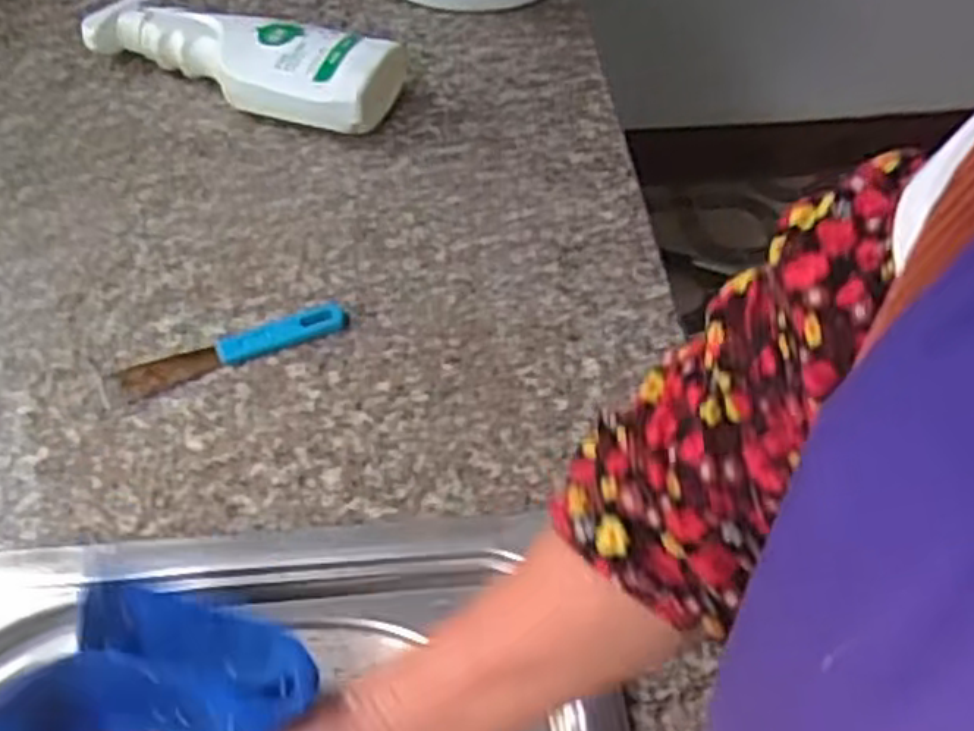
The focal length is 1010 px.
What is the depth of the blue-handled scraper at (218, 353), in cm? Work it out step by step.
Opposite edges: (118, 390), (349, 313)
True size ≈ 13.8 cm
Apparent size = sqrt((349 - 118)^2 + (390 - 313)^2) = 243 px
Distance = focal length * true size / apparent size = 1010 * 13.8 / 243 = 57.4 cm
